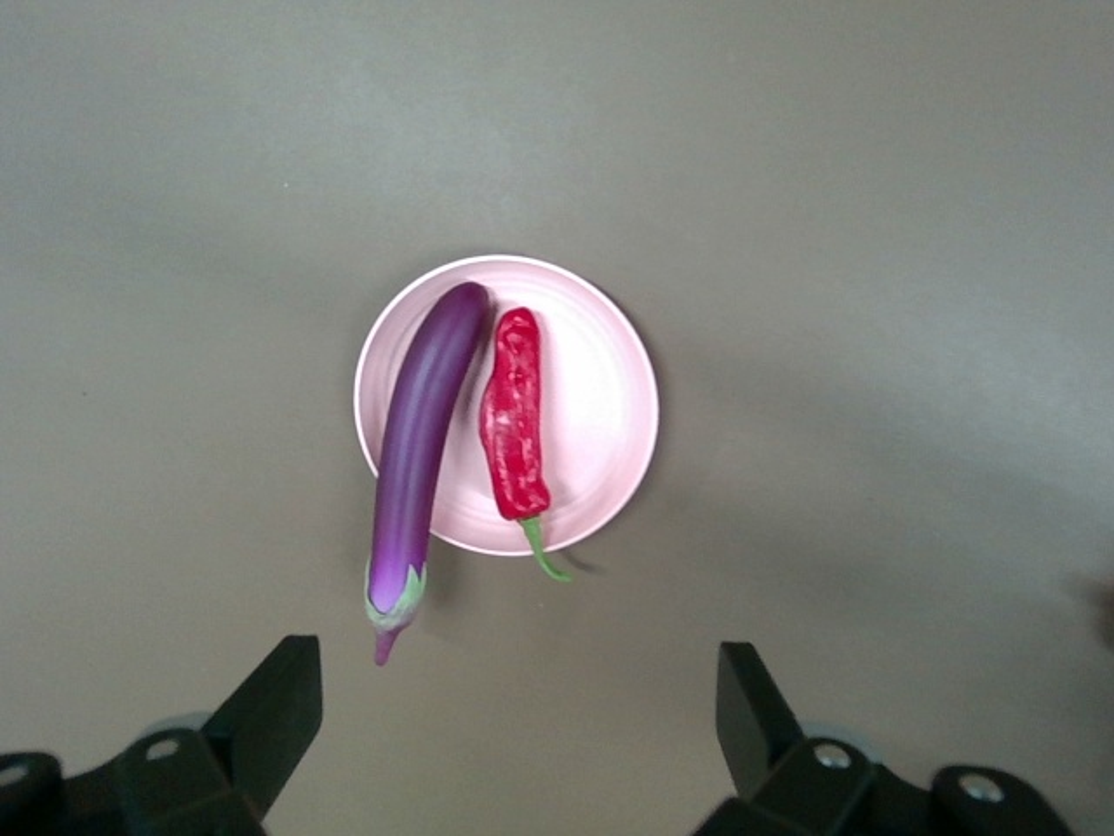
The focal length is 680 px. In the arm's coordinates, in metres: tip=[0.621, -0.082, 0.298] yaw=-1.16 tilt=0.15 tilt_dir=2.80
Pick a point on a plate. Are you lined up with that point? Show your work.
Plate: at (603, 420)
Where the gripper would land: (591, 432)
Error right in the image ≈ 0.008 m
Error up in the image ≈ 0.008 m
Image right, in the arm's axes = (cos(yaw), sin(yaw)) = (cos(-1.16), sin(-1.16)) = (0.399, -0.917)
Image up, in the arm's axes = (-sin(yaw), cos(yaw)) = (0.917, 0.399)
Move = error right × image right + error up × image up = 0.008 × (0.399, -0.917) + 0.008 × (0.917, 0.399) = (0.011, -0.004) m
New position = tip + move = (0.621, -0.082) + (0.011, -0.004) = (0.632, -0.086) m
Distance to move = √(0.011² + (-0.004)²) = 0.012 m
Lined up (within 0.02 m)? 0.012 < 0.02, so yes
